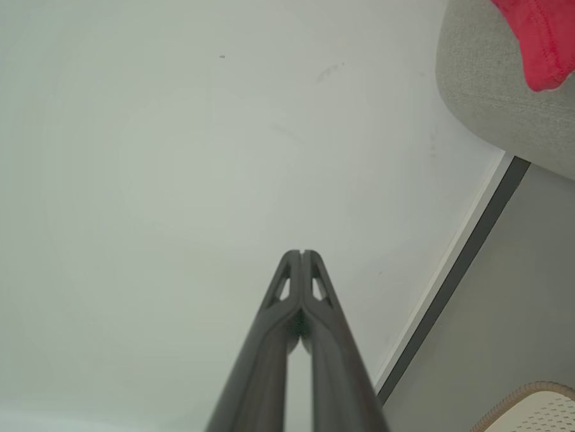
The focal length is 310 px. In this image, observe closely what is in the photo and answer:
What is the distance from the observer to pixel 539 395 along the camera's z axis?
0.33 m

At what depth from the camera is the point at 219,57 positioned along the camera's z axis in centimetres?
50.0

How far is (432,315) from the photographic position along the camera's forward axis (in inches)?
28.66

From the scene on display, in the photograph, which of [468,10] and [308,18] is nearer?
[468,10]

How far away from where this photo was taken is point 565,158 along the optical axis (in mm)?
225

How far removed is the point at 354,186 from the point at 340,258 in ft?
0.54

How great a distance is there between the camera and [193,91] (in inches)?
20.46

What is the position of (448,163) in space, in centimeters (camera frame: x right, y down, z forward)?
(30.3, -9.9, 57.5)

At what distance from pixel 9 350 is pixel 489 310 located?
1130 mm

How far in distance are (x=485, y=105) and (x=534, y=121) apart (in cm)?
6.5

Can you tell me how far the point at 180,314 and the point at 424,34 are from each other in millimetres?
730

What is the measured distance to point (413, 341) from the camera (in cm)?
76.0

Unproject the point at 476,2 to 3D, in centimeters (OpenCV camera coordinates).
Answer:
(17.2, -19.6, 27.9)

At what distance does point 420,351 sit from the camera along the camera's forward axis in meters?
0.78

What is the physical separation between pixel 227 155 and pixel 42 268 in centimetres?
46.7

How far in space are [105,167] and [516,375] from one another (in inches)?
32.61

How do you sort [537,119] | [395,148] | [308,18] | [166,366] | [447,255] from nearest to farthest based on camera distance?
1. [537,119]
2. [308,18]
3. [395,148]
4. [447,255]
5. [166,366]

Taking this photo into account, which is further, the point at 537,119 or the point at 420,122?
the point at 420,122

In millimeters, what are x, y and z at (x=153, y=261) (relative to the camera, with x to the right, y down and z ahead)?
(-280, 95, 652)

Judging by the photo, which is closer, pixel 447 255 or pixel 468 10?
pixel 468 10

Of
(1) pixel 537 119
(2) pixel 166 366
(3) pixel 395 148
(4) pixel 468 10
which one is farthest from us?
(2) pixel 166 366

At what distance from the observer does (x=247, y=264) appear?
2.169 ft

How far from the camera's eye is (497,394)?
53.0 centimetres
